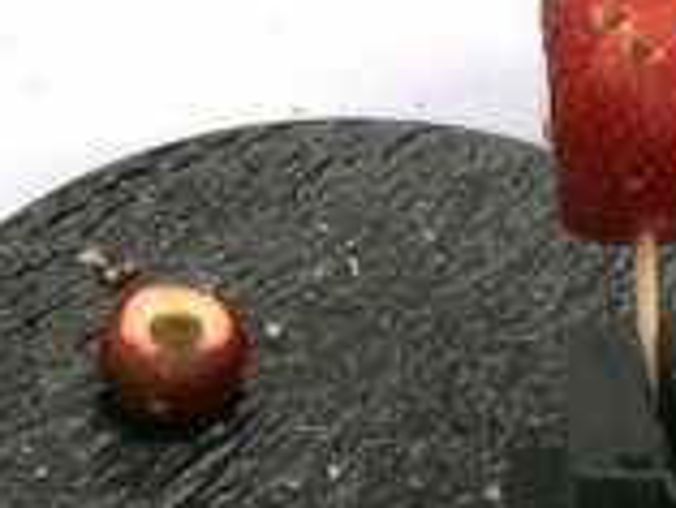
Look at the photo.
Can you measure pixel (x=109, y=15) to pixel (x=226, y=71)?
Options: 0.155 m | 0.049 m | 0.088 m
0.049 m

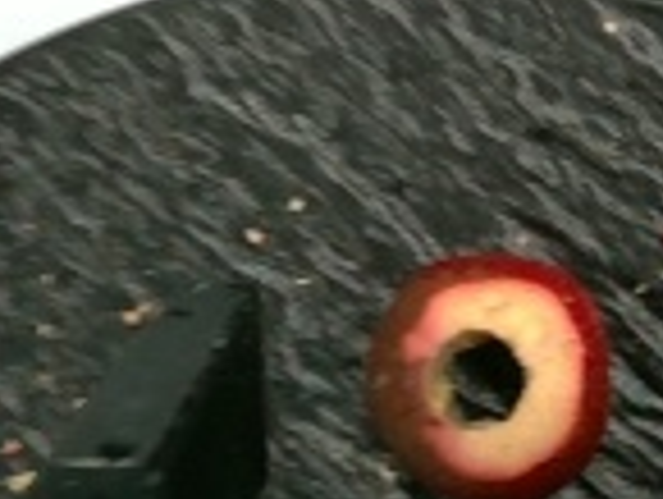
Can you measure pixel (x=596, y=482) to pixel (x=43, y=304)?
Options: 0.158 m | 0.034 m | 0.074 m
0.074 m

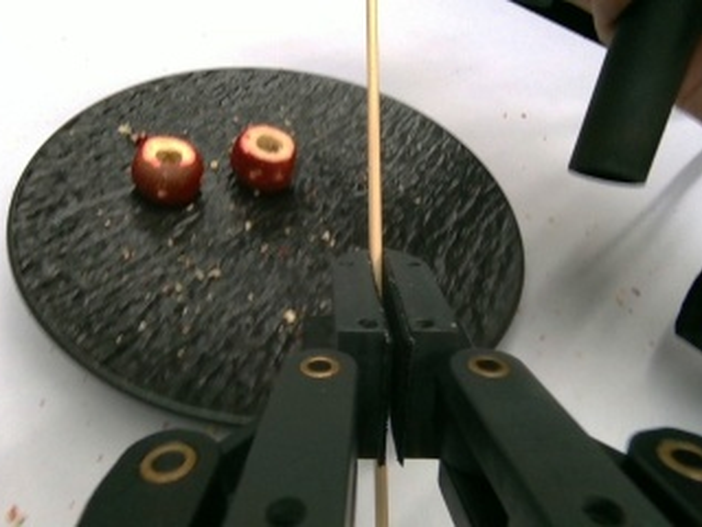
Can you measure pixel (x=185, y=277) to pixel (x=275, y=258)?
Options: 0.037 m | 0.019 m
0.037 m

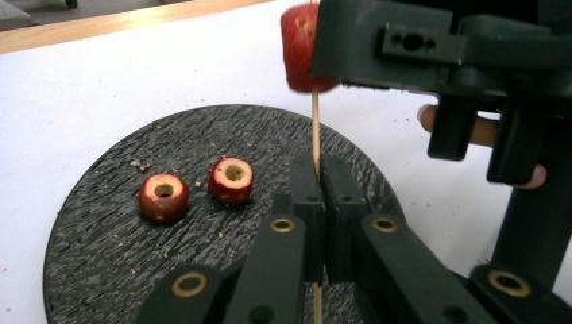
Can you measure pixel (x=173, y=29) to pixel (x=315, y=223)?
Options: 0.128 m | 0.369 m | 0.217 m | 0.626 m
0.369 m

